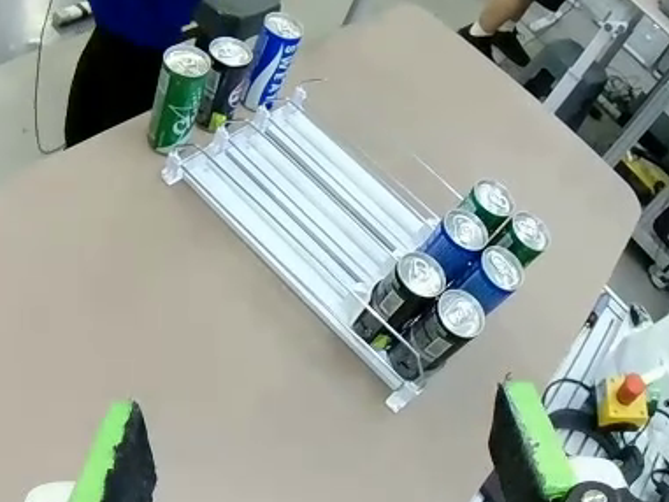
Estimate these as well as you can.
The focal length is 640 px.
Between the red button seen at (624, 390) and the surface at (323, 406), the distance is 521mm.
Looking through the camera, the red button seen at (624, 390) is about 891mm away.
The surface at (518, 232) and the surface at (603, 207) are 439mm apart.
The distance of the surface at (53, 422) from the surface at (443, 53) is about 902mm.
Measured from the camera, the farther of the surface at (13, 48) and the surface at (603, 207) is the surface at (13, 48).
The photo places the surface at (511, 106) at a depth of 1095mm.
